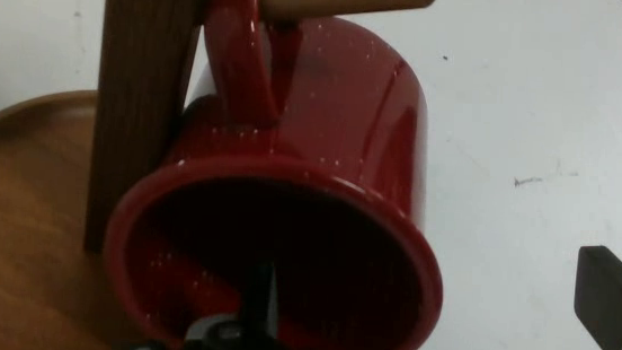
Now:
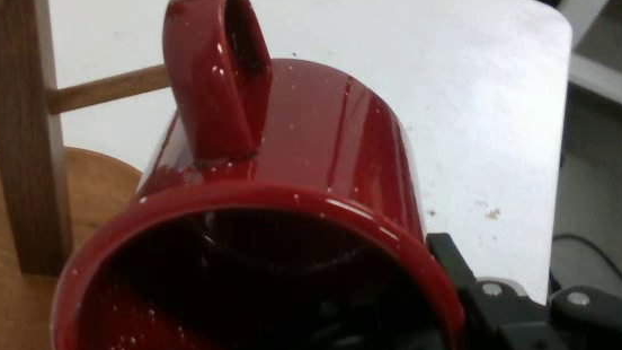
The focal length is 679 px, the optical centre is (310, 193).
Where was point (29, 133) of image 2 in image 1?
[161, 43]
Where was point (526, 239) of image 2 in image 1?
out of view
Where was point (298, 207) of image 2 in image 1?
moved
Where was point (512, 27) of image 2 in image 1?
out of view
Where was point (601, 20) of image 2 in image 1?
out of view
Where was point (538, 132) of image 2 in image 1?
out of view
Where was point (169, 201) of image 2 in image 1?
moved
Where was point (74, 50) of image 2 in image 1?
hidden
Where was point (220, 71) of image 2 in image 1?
moved
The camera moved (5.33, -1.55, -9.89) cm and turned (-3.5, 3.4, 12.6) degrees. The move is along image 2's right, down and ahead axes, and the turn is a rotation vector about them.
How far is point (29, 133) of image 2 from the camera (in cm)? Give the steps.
In image 1: (161, 43)
Lens distortion: small
With the camera's turn undone = (161, 43) rotated by (3.5, -3.4, -12.6) degrees = (81, 38)
Disparity in y = 38 − 133 = -95 px
Pixels from centre = 38 − 193 = -155 px
Depth = (focal length × move down − pixels from centre × move ahead) / disparity = (679 × (-1.55) − (-155) × (-9.89)) / (-95) = (-1052.45 − 1532.95) / (-95) = -2585.4 / (-95) = 27.2 cm
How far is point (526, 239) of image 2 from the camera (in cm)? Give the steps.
In image 1: out of view, so can't triangulate
Estimated depth ≈ 48.0 cm
